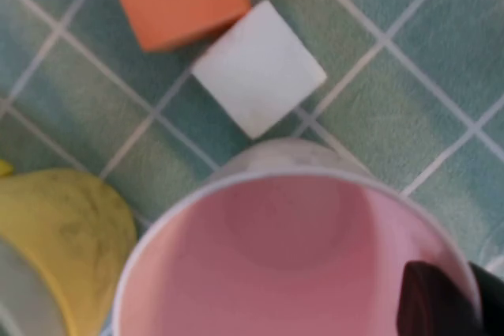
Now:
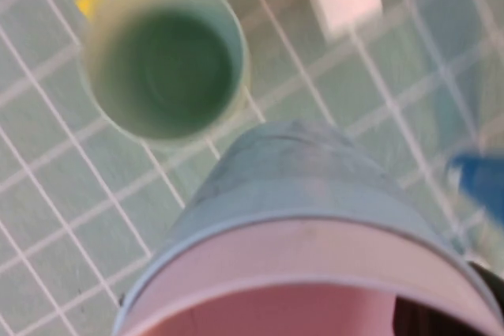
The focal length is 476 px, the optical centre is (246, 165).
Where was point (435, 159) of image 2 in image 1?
[473, 232]
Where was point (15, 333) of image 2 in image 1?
out of view
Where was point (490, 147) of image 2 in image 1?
out of view
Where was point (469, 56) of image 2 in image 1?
[484, 54]
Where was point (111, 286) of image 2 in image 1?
out of view
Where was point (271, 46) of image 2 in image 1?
[156, 139]
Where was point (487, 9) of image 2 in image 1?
out of view
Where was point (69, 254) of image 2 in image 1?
out of view
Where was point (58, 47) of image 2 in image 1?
out of view
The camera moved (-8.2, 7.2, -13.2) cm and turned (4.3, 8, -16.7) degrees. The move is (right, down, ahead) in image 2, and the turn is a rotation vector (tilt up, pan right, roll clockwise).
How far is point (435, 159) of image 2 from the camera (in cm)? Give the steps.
In image 1: (473, 232)
Lens distortion: small
With the camera's turn undone = (473, 232) rotated by (-4.3, -8, 16.7) degrees = (368, 315)
Disparity in y = 315 − 159 = 156 px
Pixels from centre = 315 − 165 = 150 px
Depth = (focal length × move down − pixels from centre × move ahead) / disparity = (476 × 7.2 − 150 × (-13.2)) / 156 = (3427.2 − (-1980)) / 156 = 5407.2 / 156 = 34.7 cm
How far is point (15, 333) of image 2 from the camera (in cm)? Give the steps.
In image 1: out of view, so can't triangulate
Depth by eye ≈ 36.0 cm
